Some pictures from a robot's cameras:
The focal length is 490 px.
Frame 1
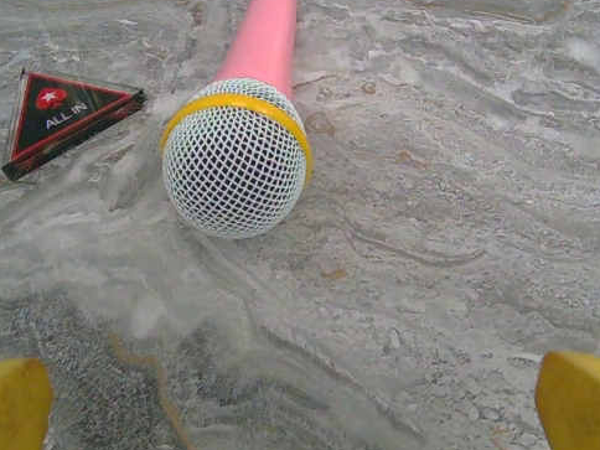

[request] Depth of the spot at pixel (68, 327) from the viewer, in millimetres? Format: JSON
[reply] {"result_mm": 165}
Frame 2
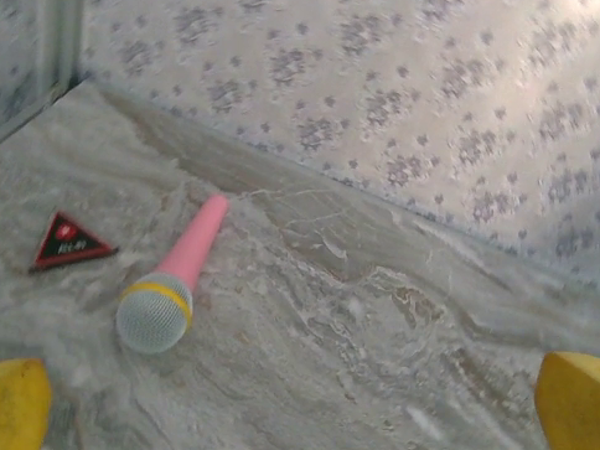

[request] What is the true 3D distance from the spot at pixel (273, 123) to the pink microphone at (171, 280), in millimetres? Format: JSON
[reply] {"result_mm": 294}
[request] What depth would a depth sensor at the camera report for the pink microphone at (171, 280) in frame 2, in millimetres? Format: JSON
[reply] {"result_mm": 347}
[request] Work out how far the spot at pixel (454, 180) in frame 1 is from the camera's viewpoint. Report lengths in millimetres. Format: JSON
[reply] {"result_mm": 197}
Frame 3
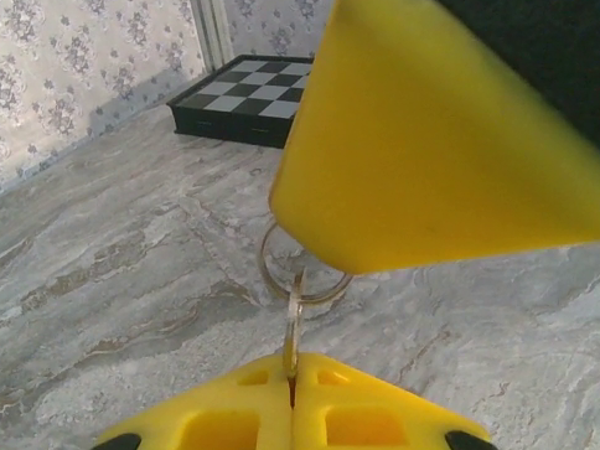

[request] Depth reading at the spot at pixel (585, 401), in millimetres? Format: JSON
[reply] {"result_mm": 288}
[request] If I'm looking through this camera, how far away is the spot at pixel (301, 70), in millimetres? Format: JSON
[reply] {"result_mm": 647}
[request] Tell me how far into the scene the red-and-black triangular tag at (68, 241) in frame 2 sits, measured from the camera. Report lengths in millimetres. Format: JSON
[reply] {"result_mm": 386}
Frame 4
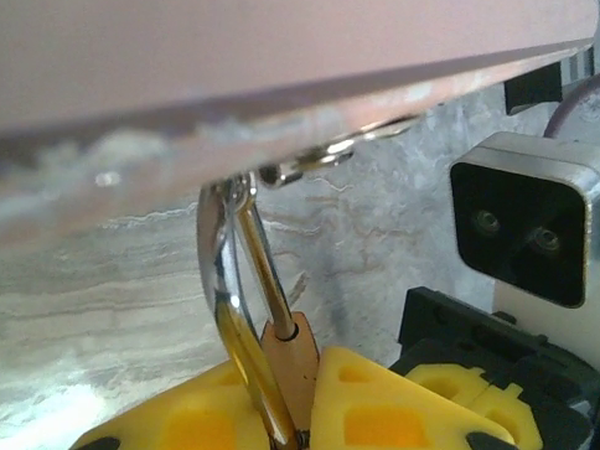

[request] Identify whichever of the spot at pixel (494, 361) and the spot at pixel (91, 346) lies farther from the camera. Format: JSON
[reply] {"result": "spot at pixel (494, 361)"}
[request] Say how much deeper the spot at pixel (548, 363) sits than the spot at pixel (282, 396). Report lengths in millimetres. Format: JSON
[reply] {"result_mm": 75}
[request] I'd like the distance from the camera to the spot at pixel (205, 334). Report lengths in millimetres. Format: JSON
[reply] {"result_mm": 141}
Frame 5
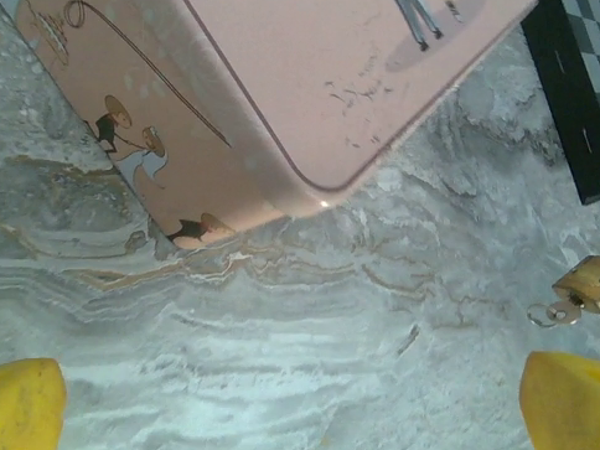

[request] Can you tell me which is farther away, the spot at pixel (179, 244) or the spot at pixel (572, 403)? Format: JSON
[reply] {"result": "spot at pixel (179, 244)"}
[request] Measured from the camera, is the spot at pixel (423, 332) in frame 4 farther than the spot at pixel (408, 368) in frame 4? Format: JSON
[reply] {"result": true}
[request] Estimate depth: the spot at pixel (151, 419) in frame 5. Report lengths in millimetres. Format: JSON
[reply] {"result_mm": 175}
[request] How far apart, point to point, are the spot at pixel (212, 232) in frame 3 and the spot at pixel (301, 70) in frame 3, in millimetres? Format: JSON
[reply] {"result_mm": 301}
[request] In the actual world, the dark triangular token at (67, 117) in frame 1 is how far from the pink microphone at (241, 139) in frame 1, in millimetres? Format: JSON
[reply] {"result_mm": 110}
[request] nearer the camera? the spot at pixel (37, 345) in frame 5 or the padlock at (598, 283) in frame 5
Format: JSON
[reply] {"result": "spot at pixel (37, 345) in frame 5"}
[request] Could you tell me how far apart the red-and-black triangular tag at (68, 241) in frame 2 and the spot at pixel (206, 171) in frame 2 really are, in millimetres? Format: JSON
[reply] {"result_mm": 172}
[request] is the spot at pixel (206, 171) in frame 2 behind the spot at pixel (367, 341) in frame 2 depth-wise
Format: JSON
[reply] {"result": true}
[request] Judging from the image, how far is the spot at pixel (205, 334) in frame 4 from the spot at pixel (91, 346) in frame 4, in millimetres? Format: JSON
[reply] {"result_mm": 35}
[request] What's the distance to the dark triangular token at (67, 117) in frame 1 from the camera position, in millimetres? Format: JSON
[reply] {"result_mm": 213}
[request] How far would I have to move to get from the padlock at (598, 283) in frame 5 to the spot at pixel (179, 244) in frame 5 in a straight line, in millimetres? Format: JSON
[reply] {"result_mm": 196}
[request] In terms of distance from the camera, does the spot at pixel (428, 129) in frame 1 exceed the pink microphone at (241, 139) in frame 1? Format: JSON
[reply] {"result": true}
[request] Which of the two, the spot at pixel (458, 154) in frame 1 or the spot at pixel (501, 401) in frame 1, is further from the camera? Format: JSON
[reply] {"result": "spot at pixel (458, 154) in frame 1"}
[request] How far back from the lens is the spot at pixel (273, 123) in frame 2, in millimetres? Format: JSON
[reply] {"result_mm": 584}
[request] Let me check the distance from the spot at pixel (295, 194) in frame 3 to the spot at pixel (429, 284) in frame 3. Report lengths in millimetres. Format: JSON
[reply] {"result_mm": 332}
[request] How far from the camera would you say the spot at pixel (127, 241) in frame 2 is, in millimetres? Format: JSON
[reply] {"result_mm": 416}
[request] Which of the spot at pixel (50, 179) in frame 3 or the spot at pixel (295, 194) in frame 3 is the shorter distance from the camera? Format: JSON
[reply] {"result": "spot at pixel (295, 194) in frame 3"}
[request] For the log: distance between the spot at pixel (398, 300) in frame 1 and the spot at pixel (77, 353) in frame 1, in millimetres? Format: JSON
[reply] {"result_mm": 109}
